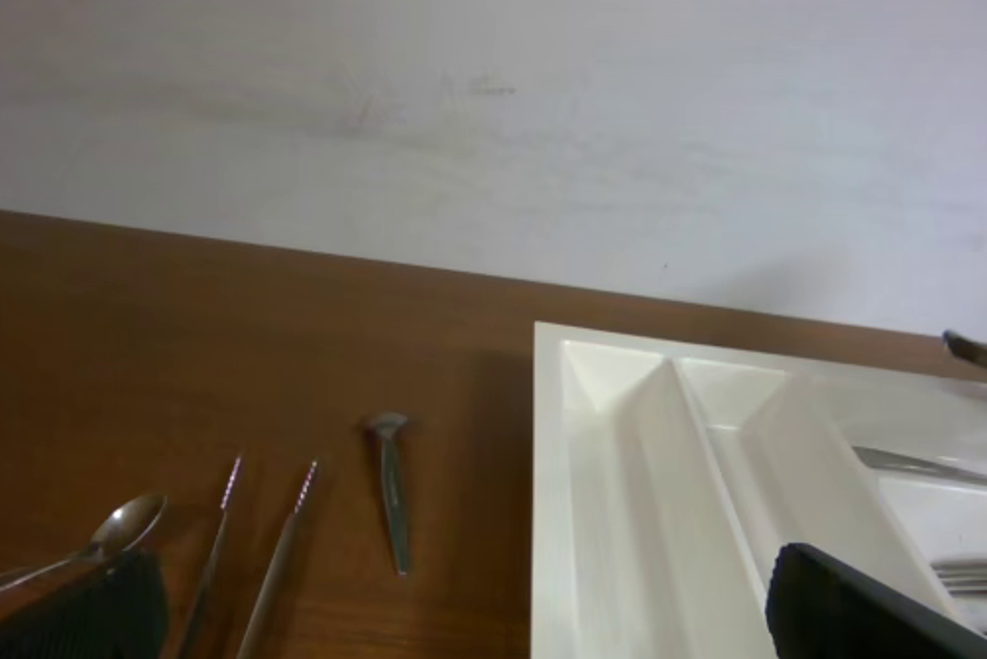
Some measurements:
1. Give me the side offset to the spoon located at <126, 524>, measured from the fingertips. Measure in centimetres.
left by 16.6
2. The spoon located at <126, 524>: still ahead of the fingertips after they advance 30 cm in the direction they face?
no
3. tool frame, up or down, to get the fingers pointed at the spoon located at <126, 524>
down
